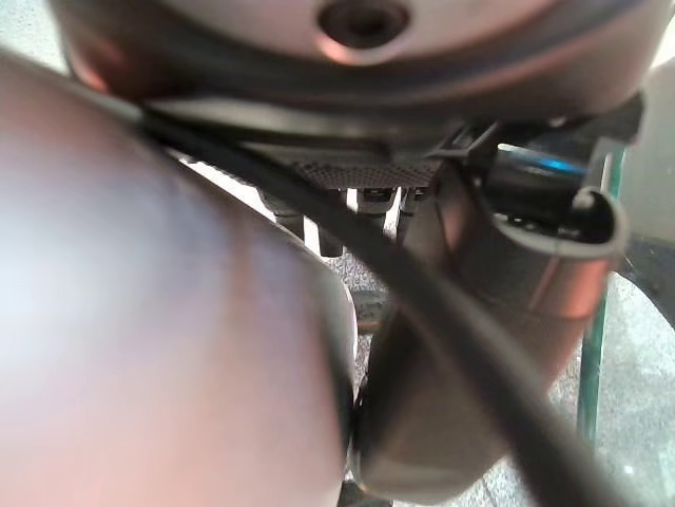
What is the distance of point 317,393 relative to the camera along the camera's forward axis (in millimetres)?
79

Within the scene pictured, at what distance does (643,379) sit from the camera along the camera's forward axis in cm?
57.9

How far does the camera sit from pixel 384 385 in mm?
79

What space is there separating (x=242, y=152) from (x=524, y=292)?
5.7 cm

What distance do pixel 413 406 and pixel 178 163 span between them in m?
0.071

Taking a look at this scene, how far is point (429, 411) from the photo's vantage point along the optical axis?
7.3 centimetres

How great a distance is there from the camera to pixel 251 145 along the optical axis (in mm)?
62

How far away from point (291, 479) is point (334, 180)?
7.1cm

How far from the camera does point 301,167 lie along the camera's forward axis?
72mm

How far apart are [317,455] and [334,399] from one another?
0.013 meters

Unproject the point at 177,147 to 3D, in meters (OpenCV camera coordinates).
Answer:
(-0.034, -0.023, 0.060)

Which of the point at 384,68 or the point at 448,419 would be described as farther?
the point at 448,419

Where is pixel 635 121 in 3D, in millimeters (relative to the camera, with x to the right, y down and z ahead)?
(47, -25, 55)

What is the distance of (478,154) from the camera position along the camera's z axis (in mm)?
58

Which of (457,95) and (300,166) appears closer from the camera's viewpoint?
(457,95)

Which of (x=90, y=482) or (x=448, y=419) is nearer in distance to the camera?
(x=90, y=482)

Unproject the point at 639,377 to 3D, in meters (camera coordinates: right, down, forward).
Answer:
(0.503, 0.192, 0.579)

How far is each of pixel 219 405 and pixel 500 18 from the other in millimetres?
77

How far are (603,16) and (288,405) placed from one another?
85mm

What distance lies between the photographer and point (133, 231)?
2.09 inches

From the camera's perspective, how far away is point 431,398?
71mm
